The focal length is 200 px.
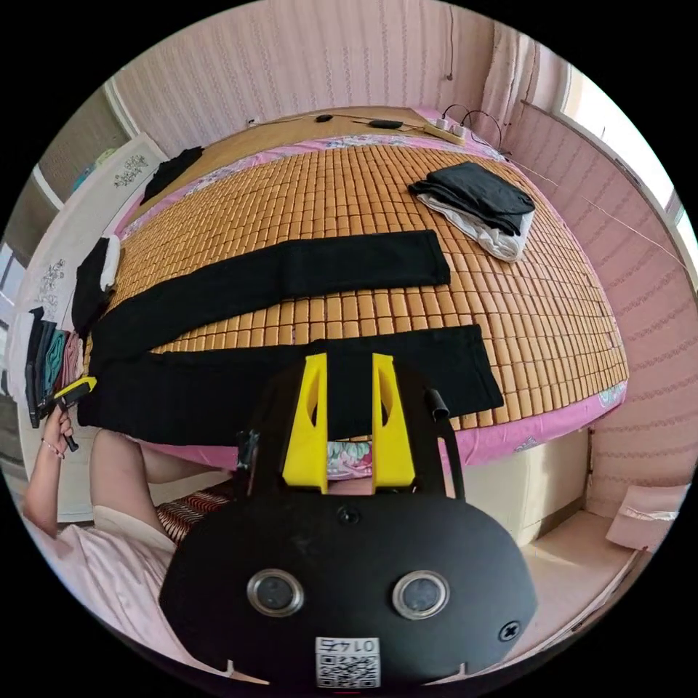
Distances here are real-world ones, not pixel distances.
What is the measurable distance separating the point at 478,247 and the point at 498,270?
2.18 inches

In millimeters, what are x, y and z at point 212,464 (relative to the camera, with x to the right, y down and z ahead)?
(-230, 178, 264)

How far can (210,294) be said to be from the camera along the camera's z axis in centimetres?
30.4

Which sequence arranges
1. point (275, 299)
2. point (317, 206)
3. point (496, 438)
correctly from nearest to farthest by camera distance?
point (496, 438) < point (275, 299) < point (317, 206)

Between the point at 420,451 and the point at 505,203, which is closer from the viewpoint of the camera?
the point at 420,451

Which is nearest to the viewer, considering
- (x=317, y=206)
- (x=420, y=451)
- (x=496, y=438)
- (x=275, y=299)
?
(x=420, y=451)

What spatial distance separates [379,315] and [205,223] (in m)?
0.530

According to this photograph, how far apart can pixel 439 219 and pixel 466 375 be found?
11.71 inches

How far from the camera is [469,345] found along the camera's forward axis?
24.4cm

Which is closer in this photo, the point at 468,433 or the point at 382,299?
the point at 468,433

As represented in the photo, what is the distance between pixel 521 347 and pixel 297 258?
0.369 m

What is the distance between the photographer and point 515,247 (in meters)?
0.251

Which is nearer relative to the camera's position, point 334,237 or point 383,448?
point 383,448

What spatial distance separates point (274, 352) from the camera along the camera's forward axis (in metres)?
0.265

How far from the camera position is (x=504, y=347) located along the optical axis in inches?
9.40

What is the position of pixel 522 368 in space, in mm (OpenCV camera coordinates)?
(242, 18, 228)

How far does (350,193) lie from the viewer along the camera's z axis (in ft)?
1.169

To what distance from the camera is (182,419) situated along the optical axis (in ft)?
0.815

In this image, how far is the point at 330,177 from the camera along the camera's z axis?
0.383m

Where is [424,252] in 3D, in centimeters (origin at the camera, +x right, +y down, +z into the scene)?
(11.7, -16.4, 28.7)

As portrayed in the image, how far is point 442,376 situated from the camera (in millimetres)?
236

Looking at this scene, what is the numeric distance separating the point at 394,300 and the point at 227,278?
0.289m

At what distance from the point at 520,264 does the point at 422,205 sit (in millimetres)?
223
